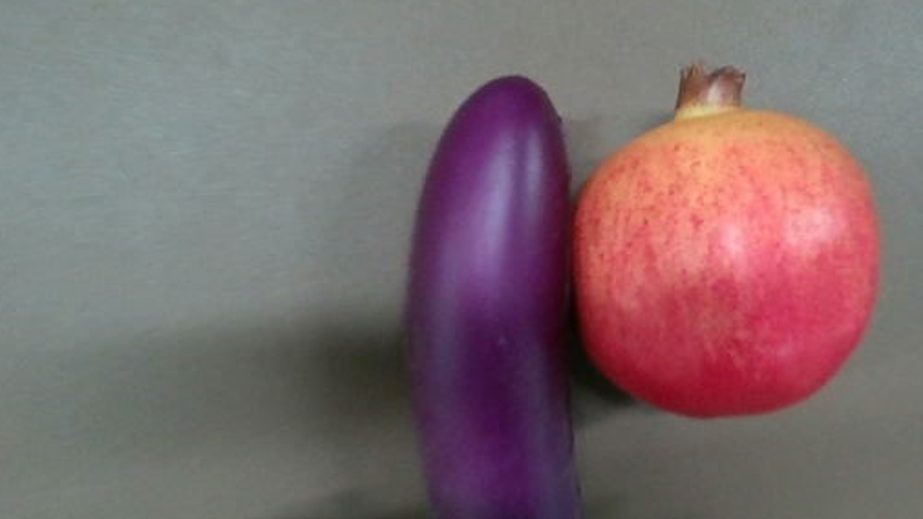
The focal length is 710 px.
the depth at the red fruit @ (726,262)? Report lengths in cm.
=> Close to 14.9 cm.
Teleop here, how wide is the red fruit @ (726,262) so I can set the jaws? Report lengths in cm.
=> About 7.1 cm, judging by the image.
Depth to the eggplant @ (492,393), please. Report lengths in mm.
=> Estimated at 168 mm.
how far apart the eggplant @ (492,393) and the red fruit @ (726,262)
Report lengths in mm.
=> Around 62 mm, point to point.
